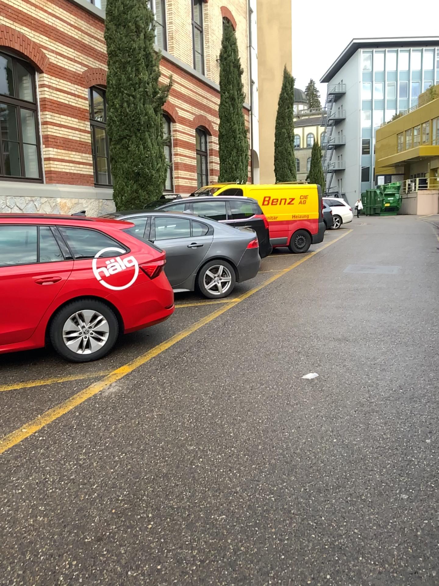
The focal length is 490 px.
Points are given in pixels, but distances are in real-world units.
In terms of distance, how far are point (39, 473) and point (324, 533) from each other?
162cm

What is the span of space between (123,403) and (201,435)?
82 centimetres

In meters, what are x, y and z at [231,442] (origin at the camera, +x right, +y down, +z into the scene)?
(0.08, 1.01, 3.17)

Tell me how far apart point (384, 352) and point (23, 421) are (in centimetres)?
329

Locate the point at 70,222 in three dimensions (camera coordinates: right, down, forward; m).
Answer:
(-1.47, -0.64, 4.85)

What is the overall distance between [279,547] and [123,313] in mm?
3090

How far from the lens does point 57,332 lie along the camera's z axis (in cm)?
460

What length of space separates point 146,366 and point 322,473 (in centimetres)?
223

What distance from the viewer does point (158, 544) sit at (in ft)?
7.33

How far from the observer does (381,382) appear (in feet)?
13.4

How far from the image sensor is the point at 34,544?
7.39 ft

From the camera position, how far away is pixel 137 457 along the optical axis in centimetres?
299

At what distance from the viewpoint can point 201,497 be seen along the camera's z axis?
259cm

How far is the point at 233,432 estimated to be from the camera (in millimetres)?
3293

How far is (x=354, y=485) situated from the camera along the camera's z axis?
2654 mm

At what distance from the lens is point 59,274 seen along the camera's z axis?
15.0 feet

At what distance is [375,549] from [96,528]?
1.31 meters

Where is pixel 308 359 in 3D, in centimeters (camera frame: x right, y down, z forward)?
(86, 69, 464)
